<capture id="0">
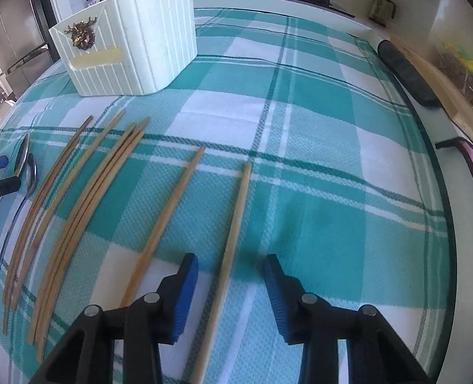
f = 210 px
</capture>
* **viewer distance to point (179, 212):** 0.14m
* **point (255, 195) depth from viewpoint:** 0.14m
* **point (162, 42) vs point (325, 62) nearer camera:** point (162, 42)
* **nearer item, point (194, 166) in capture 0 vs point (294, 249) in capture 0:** point (294, 249) in capture 0
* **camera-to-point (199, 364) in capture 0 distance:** 0.09m
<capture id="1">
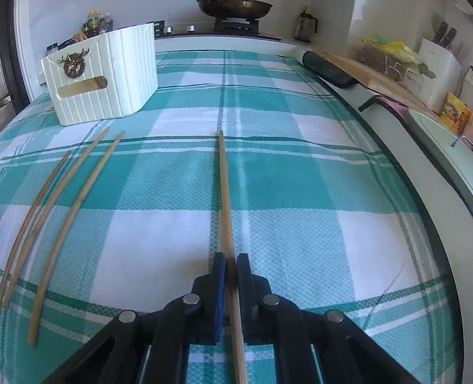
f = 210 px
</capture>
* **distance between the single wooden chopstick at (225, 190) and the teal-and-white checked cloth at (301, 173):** 0.07m
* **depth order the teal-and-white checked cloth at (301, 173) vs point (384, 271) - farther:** the teal-and-white checked cloth at (301, 173)
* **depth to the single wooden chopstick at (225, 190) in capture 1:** 0.16m
